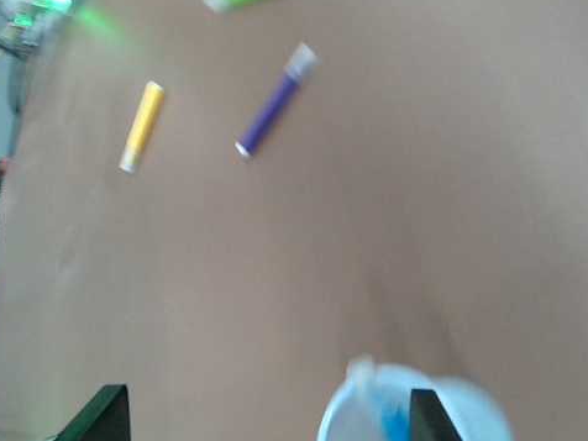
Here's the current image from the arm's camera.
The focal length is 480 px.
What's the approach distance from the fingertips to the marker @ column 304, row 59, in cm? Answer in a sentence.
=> Moving straight along its axis, the tool tip reaches the level of the marker @ column 304, row 59 after 36.5 centimeters.
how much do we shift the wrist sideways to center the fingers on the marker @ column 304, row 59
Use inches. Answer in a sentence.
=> The TCP must translate sideways to align with the marker @ column 304, row 59, by 0.5 inches to the right.
